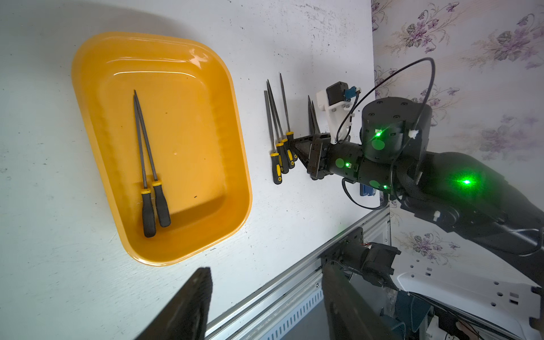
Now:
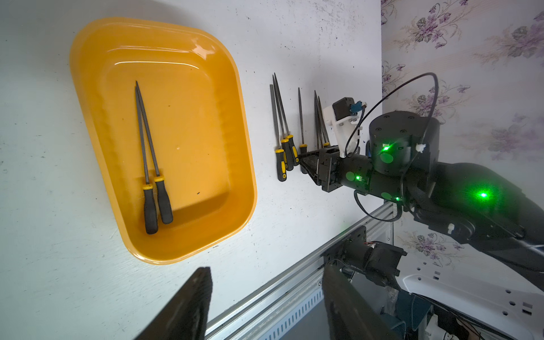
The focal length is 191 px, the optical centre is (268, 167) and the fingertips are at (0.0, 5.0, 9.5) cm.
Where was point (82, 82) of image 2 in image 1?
[83, 92]
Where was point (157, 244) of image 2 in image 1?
[155, 247]
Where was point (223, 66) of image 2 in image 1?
[218, 74]
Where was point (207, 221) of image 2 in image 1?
[204, 223]
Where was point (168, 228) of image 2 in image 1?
[166, 231]
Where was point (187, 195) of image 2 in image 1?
[184, 198]
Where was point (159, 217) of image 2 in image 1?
[157, 221]
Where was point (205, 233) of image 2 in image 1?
[202, 235]
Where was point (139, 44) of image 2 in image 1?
[138, 55]
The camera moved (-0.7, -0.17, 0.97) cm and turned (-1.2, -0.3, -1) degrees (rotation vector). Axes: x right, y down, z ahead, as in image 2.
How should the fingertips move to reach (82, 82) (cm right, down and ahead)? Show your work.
Same point in image 1: (83, 92)
Lens distortion: small
With the camera's turn undone = (83, 92) rotated by (1.2, 0.3, 1) degrees = (85, 85)
Parallax in x = 85 - 82 = 3 px, too small to triangulate
Depth by eye: about 17.0 cm
Right of the camera: about -16.6 cm
Down from the camera: about -7.2 cm
From the fingertips = (right, down, depth) - fingertips = (-16.6, -7.2, 17.0) - (0.0, 5.0, 9.5) = (-16.6, -12.2, 7.5) cm
Between the fingers? no
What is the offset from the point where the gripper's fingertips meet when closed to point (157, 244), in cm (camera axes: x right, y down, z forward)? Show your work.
Same point in image 1: (155, 247)
Lens distortion: small
With the camera's turn undone = (155, 247) rotated by (1.2, 0.3, 1) degrees = (156, 240)
Parallax in y = 240 - 244 = -4 px, too small to triangulate
Depth by eye: about 24.1 cm
Right of the camera: about -14.1 cm
Down from the camera: about 9.1 cm
From the fingertips = (right, down, depth) - fingertips = (-14.1, 9.1, 24.1) - (0.0, 5.0, 9.5) = (-14.1, 4.1, 14.6) cm
Between the fingers? no
